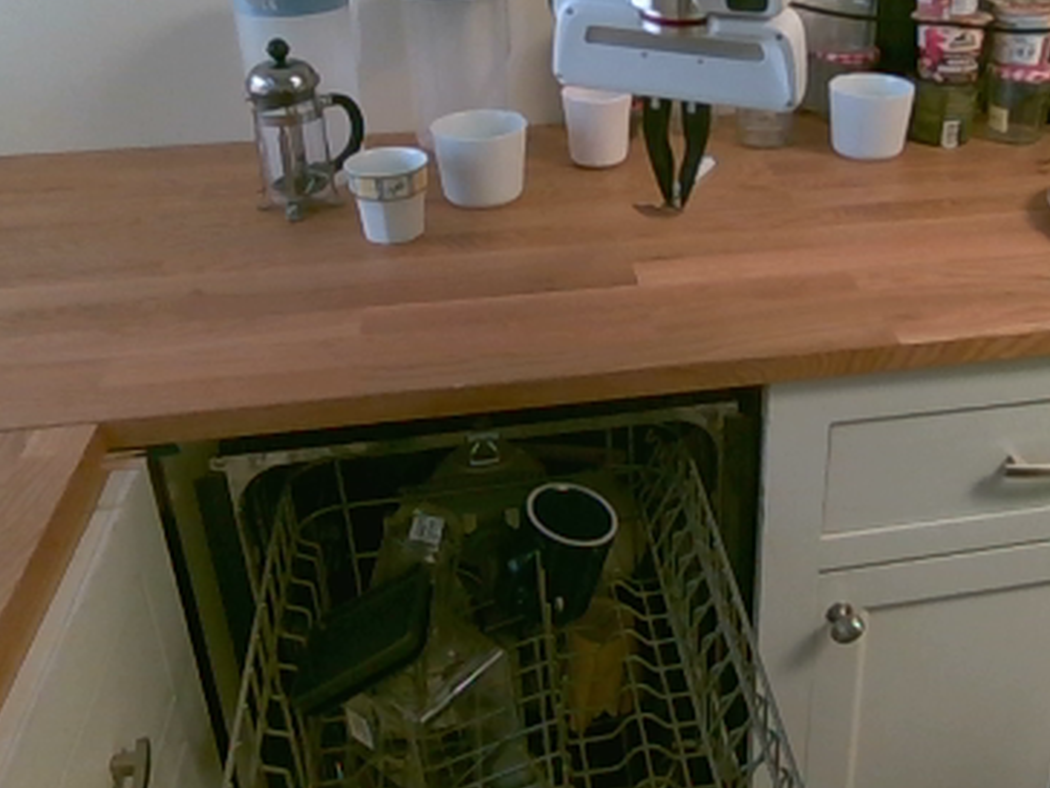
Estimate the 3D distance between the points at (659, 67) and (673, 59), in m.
0.01
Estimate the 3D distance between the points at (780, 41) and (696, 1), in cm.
7.0
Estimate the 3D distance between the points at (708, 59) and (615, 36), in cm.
7.7
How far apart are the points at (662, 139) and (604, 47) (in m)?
0.09
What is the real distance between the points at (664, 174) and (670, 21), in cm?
14.2
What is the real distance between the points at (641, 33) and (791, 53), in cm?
12.0
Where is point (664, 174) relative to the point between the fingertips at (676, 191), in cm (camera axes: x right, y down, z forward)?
-1.0, -1.3, -1.9
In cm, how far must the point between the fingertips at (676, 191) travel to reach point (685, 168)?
3.3
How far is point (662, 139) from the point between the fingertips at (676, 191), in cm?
5.5
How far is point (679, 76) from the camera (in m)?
0.91
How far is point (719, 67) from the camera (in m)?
0.90
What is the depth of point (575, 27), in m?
0.92
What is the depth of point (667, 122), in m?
0.94
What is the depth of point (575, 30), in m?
0.92
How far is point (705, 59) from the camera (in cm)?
89.8
